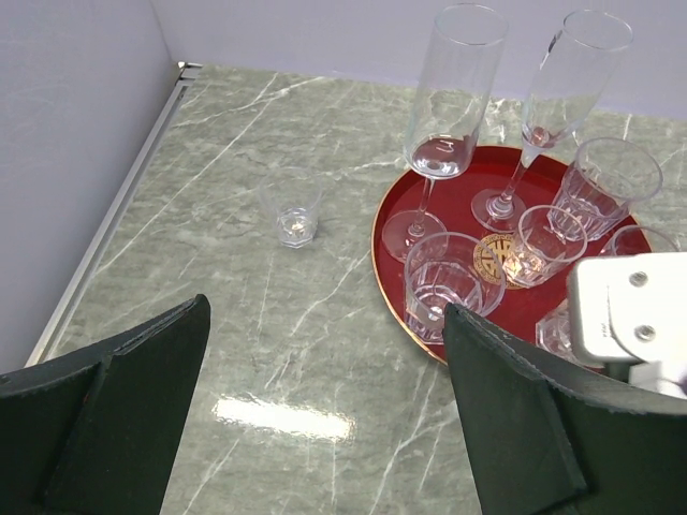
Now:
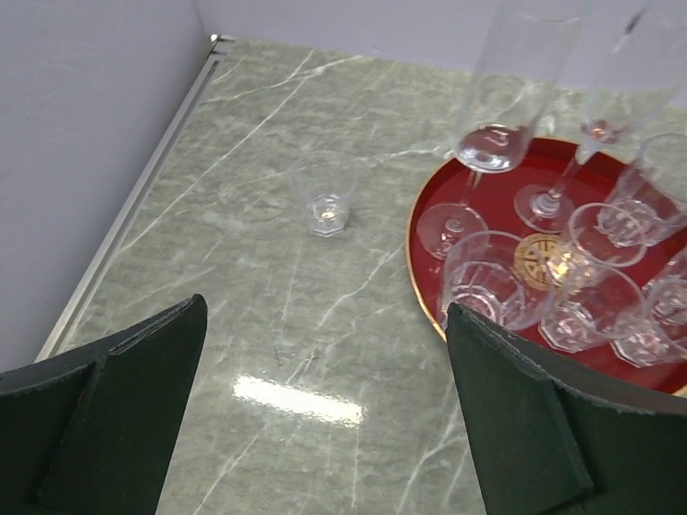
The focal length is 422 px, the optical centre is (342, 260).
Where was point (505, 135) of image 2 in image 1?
[451, 144]
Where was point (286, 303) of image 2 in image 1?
[260, 312]
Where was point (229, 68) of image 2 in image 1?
[196, 93]
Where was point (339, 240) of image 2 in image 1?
[309, 250]
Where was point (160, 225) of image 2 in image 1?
[136, 246]
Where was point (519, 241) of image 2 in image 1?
[476, 242]
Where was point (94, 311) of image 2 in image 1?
[74, 331]
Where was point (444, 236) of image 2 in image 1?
[408, 241]
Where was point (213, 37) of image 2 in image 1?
[180, 63]
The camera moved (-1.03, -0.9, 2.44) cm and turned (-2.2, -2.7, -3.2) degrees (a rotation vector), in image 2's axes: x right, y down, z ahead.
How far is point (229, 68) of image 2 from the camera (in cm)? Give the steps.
In image 1: (196, 93)
Lens distortion: small
Corrected for the turn = (196, 93) rotated by (2.2, 2.7, 3.2) degrees = (226, 69)
Shift in x = 226 − 229 = -3 px, too small to triangulate
Depth ≈ 57.2 cm
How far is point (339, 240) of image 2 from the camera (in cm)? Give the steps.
In image 1: (309, 250)
Lens distortion: small
Corrected for the turn = (309, 250) rotated by (2.2, 2.7, 3.2) degrees = (330, 233)
Shift in x = 330 − 339 = -9 px, too small to triangulate
Depth ≈ 44.3 cm
